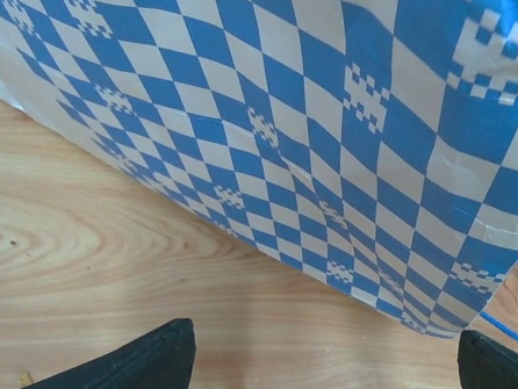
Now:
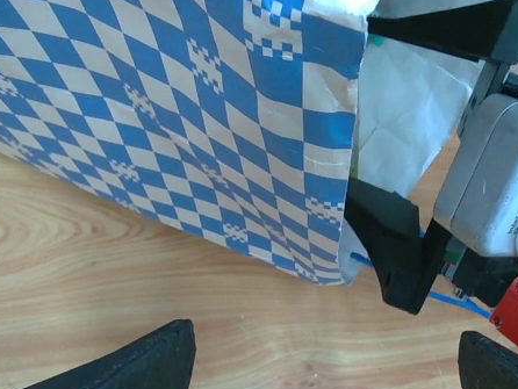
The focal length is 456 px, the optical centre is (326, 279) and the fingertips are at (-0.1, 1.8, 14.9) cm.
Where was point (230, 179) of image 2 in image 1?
[353, 222]
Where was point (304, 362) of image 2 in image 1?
out of view
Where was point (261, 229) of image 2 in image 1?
[373, 274]
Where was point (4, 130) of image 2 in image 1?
[112, 145]
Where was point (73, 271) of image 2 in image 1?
[162, 286]
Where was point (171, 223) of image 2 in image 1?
[269, 252]
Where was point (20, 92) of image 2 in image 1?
[134, 110]
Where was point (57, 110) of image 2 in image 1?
[168, 132]
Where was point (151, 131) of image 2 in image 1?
[268, 160]
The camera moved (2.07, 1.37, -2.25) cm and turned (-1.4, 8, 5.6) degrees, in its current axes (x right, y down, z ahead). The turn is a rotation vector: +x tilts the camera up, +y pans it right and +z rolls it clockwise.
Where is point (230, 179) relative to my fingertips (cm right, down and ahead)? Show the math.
Same point in image 1: (353, 222)
Lens distortion: small
With the camera's turn undone = (353, 222) rotated by (1.4, -8, -5.6) degrees = (283, 211)
Disparity in x = 283 − 230 = 53 px
Pixels from centre = 283 − 326 = -43 px
Depth = (focal length × move right − pixels from centre × move ahead) / disparity = (456 × 2.07 − (-43) × (-2.25)) / 53 = (943.92 − 96.75) / 53 = 847.17 / 53 = 16.0 cm
Right of the camera = (x − centre x) × depth / focal length = (230 − 326) × 16.0 / 456 = -3.4 cm
Down from the camera = (y − centre y) × depth / focal length = (179 − 279) × 16.0 / 456 = -3.5 cm
From the fingertips = (right, down, depth) − fingertips = (-3.4, -3.5, 16.0) − (-0.1, 1.8, 14.9) = (-3.3, -5.3, 1.1) cm
If I closed now, would that point be between the fingertips? no
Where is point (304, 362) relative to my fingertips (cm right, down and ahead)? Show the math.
Same point in image 1: out of view, so can't triangulate
Estimated depth ≈ 30.5 cm
Right of the camera = (x − centre x) × depth / focal length = (304 − 326) × 30.5 / 456 = -1.5 cm
Down from the camera = (y − centre y) × depth / focal length = (362 − 279) × 30.5 / 456 = 5.6 cm
From the fingertips = (right, down, depth) − fingertips = (-1.5, 5.6, 30.5) − (-0.1, 1.8, 14.9) = (-1.4, 3.8, 15.6) cm
If I closed now, would that point be between the fingertips? no
